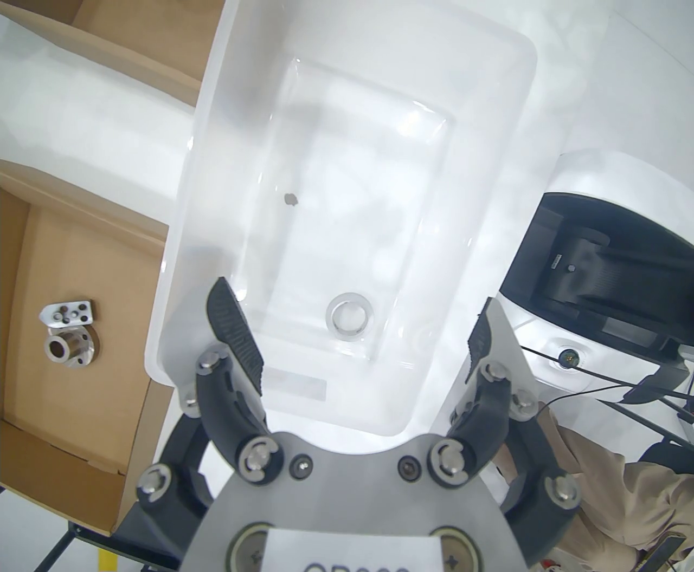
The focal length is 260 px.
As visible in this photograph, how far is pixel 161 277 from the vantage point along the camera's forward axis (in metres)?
0.183

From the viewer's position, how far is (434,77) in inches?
8.90

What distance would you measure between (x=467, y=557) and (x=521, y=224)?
0.974ft

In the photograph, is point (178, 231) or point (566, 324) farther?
point (566, 324)

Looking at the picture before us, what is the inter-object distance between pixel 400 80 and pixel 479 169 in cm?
11.4

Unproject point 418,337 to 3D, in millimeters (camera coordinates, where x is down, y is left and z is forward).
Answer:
(55, -86, 287)

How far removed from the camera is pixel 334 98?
24.1 centimetres

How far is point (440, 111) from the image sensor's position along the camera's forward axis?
0.796 feet

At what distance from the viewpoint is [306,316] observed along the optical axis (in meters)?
0.278

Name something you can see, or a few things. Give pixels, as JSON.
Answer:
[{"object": "metal ring", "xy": [350, 316]}, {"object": "clear plastic bin", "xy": [187, 177]}]

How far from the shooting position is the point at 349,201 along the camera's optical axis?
26.0cm

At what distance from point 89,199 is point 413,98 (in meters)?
0.317

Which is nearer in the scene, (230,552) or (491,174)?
(230,552)

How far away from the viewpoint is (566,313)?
22.72 inches

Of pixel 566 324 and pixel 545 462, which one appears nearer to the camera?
pixel 545 462

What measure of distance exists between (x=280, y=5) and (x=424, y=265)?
10.00 inches

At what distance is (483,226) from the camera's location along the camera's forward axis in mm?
265

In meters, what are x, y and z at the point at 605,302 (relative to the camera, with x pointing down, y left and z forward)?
(0.034, -0.598, 0.550)
